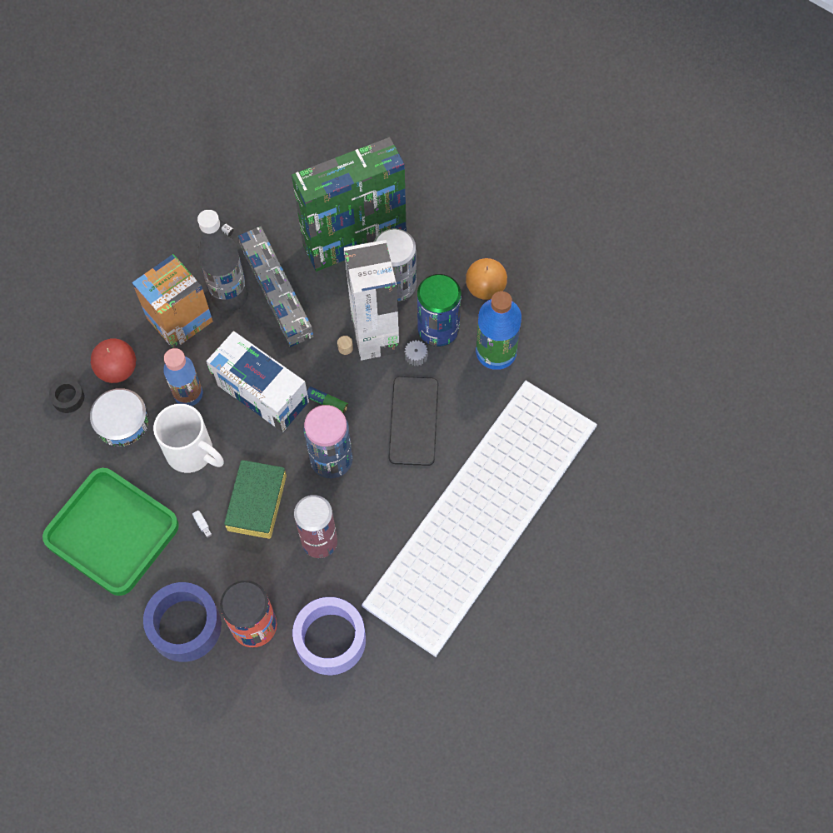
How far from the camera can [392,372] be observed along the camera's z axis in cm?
212.4

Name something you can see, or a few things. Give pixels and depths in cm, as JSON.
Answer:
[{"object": "battery", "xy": [326, 399], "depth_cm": 208.7}]

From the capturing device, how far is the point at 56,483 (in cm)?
205.5

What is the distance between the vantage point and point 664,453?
2.066 m

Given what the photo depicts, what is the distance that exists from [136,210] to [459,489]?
72.5cm

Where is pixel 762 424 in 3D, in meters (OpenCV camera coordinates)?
(0.530, 0.012, 2.084)

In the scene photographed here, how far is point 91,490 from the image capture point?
204.7 centimetres

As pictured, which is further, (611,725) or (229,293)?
(229,293)

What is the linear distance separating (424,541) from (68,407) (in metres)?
0.586

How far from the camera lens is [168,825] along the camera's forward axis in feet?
6.091

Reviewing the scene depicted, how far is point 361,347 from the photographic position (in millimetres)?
2092

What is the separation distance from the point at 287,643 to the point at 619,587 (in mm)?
488

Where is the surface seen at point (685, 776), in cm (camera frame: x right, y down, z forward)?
(37.2, 49.7, 187.6)

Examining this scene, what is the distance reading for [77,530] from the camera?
2022mm

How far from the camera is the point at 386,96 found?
2.331 meters

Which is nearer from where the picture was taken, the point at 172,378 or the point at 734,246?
the point at 172,378

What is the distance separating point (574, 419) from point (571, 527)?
16.9cm
